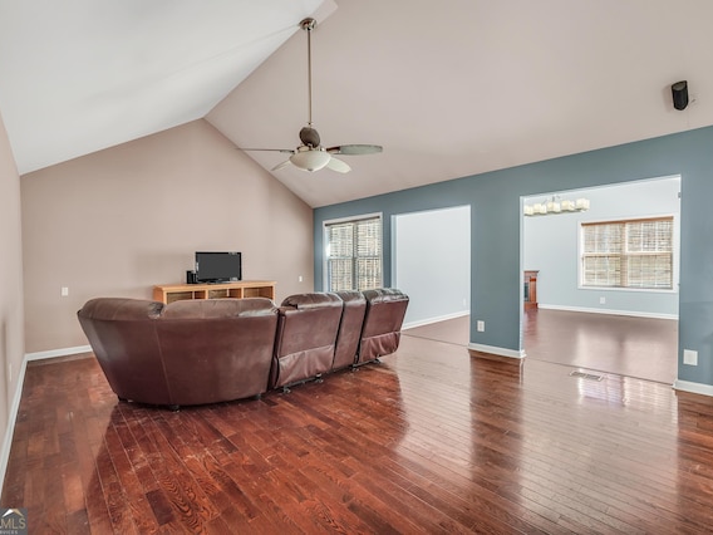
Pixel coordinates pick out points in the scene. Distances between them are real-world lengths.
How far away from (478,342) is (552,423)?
2276 mm

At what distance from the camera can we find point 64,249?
4.75m

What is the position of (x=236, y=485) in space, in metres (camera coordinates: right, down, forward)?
(-0.67, 1.22, 2.02)

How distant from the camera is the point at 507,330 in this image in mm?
4746

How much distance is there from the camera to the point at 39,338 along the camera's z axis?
459 cm

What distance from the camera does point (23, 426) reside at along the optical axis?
8.97 feet

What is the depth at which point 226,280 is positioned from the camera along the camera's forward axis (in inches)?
235

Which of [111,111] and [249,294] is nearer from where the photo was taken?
[111,111]

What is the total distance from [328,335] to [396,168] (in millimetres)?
3046

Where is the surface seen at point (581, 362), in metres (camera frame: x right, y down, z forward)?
(2.67, 1.12, 4.37)

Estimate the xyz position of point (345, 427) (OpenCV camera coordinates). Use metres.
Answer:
(-0.08, 1.19, 2.71)

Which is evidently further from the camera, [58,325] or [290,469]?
[58,325]

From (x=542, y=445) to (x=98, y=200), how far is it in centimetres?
587

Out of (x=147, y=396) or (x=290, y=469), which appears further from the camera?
(x=147, y=396)

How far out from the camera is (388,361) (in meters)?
4.51

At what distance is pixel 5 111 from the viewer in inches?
98.9

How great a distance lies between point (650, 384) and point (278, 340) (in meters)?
3.63

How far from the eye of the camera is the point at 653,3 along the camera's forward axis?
8.41 ft

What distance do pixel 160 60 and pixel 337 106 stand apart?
2222 millimetres

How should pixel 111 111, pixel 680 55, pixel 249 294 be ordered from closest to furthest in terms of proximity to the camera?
1. pixel 680 55
2. pixel 111 111
3. pixel 249 294

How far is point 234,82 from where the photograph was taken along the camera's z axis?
451 cm

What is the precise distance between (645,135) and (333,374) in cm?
397

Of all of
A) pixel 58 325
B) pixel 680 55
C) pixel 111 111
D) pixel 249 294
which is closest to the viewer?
pixel 680 55
